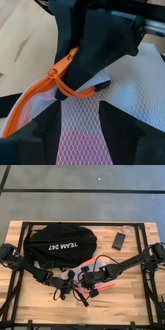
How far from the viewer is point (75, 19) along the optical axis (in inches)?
4.66

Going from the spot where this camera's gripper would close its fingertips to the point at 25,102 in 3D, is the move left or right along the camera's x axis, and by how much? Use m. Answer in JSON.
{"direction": "left", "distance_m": 0.046}

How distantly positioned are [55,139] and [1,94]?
0.444 ft

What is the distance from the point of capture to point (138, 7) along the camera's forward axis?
0.103 metres

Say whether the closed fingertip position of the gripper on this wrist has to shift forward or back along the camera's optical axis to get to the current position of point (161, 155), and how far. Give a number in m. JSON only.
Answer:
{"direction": "back", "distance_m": 0.060}

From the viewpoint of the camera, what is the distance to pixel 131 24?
9.5 centimetres

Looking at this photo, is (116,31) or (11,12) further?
(11,12)

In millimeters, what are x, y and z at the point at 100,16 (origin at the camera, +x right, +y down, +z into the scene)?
(11, -43, 98)

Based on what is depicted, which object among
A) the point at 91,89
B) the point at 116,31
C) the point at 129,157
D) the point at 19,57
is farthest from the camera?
the point at 19,57

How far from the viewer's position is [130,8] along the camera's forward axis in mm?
106

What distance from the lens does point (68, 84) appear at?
0.127 metres

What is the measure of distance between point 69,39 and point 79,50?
15mm

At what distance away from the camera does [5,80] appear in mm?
185

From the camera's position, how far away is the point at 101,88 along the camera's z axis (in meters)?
0.147

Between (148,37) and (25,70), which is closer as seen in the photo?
(25,70)

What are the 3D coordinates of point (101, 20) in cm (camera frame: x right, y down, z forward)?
(1.2, -4.0, 9.9)

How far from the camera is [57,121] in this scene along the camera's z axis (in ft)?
0.264

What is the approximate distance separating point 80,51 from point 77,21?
0.086 ft

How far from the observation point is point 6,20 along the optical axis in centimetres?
21.6

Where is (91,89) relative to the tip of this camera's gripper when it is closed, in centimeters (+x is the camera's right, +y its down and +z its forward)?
(0.8, -1.2, 3.6)

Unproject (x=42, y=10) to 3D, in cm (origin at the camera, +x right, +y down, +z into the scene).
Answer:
(-6.6, -11.8, 23.9)

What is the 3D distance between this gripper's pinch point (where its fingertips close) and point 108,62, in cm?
4.2

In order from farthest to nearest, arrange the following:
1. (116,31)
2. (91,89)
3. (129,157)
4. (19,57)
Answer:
(19,57)
(91,89)
(116,31)
(129,157)

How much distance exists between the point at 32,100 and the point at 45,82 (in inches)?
0.75

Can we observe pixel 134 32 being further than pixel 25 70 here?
No

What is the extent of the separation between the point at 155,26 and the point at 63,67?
2.78 inches
